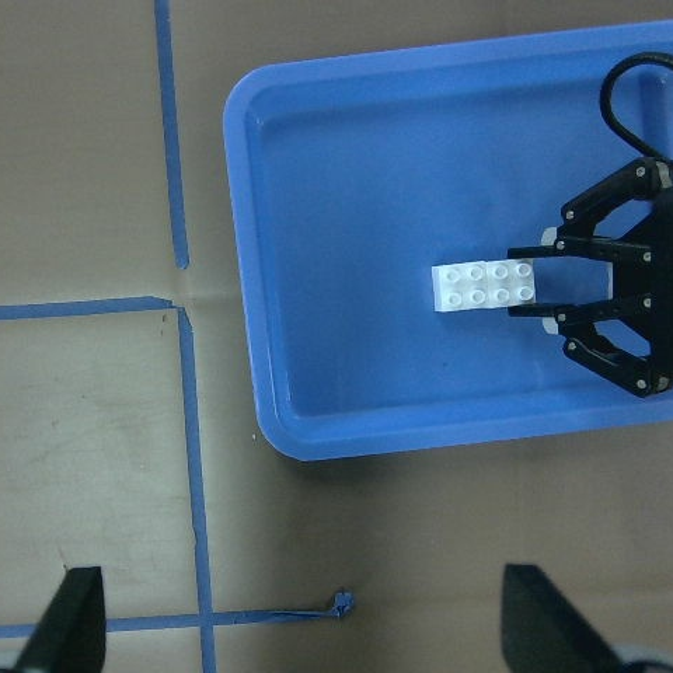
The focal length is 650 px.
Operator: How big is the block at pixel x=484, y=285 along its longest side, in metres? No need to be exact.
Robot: 0.07 metres
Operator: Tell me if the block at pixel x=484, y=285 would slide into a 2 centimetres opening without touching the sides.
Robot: no
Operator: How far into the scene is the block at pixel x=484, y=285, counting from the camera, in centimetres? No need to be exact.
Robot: 45 centimetres
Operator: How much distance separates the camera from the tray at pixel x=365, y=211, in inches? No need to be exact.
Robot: 18 inches
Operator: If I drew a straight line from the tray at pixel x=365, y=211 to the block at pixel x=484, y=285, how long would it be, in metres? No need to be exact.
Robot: 0.10 metres
